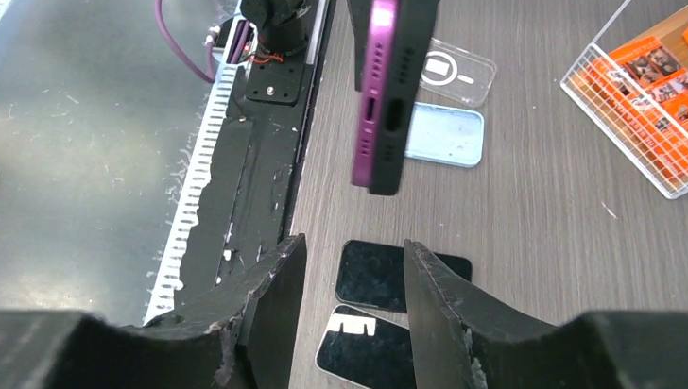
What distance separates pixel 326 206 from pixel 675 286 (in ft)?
1.33

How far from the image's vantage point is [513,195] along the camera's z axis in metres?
0.48

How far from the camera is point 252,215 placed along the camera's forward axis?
490 mm

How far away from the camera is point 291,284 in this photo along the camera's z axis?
0.12 metres

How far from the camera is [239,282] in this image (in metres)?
0.10

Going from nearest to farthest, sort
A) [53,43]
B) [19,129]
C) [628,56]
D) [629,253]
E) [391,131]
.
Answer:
[391,131] < [629,253] < [628,56] < [19,129] < [53,43]

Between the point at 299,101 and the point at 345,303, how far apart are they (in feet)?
0.88

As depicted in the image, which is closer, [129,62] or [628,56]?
[628,56]

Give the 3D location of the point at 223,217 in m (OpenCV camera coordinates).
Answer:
(-0.141, 0.027, 0.487)

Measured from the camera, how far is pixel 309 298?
0.45 meters

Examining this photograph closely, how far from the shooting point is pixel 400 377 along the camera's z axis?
16.15 inches

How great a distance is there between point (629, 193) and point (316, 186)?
383 mm

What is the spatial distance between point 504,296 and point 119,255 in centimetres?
43.8

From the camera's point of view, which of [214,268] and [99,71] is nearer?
[214,268]

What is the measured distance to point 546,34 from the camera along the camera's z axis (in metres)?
0.57

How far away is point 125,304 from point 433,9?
461mm

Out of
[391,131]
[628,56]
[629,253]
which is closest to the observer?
[391,131]

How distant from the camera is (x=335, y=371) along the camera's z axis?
41.4 centimetres

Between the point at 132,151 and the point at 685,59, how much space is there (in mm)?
741

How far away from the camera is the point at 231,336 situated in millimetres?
68

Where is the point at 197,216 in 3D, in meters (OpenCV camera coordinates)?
(-0.173, 0.026, 0.489)

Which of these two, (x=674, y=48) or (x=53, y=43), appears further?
(x=53, y=43)

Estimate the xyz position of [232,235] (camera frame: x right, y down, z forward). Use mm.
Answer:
(-130, 48, 481)
